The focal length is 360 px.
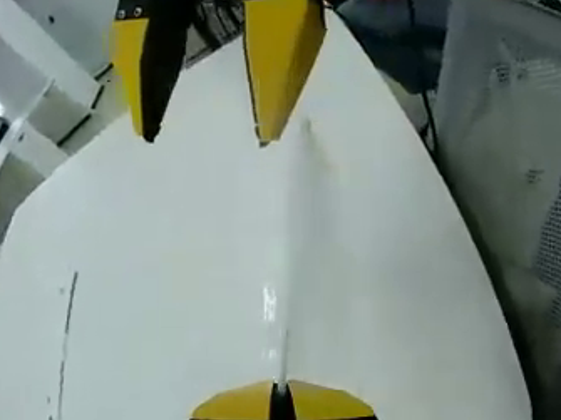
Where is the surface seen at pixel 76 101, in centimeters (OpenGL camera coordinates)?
(-216.9, 117.4, -321.6)

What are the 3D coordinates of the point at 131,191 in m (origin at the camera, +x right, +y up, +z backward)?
(-0.266, 0.034, -0.598)

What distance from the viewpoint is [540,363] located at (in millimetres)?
197

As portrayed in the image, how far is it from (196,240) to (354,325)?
0.237 meters

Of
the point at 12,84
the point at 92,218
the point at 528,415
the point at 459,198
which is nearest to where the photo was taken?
the point at 528,415

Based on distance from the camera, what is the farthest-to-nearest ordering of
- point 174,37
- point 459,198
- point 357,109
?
point 357,109 → point 459,198 → point 174,37

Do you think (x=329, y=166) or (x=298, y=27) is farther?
(x=329, y=166)

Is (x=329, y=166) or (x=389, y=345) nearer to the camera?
(x=389, y=345)

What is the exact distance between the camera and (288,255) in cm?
35.8

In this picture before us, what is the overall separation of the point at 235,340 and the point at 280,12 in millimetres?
303

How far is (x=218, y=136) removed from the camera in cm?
54.3

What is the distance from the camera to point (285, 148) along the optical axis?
1.466 feet

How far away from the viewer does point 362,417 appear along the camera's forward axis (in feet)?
0.270

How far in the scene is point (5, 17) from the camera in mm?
2512

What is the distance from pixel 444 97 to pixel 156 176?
1.512ft

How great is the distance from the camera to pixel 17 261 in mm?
790

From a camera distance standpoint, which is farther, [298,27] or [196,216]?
[196,216]

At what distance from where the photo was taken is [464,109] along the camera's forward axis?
270mm

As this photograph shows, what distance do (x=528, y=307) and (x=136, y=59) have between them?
0.299 m

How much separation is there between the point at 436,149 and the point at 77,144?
367.3cm

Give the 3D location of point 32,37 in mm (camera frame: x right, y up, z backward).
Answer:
(-2707, 1918, -2858)

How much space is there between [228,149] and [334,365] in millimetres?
340

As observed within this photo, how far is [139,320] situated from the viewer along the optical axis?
415mm
